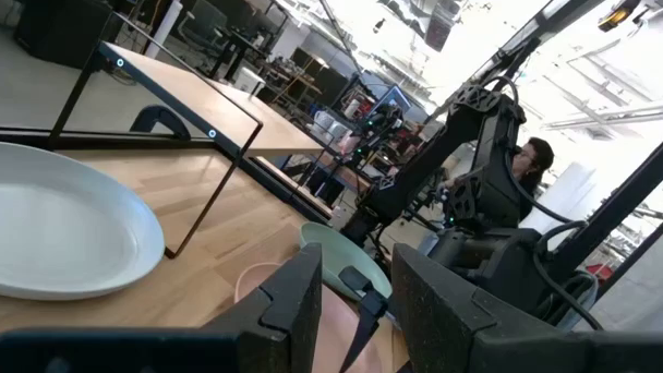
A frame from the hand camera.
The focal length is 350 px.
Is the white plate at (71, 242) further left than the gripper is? yes
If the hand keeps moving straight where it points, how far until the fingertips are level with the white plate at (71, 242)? 192mm
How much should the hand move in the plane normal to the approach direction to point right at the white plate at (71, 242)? left 249mm, then down 93mm
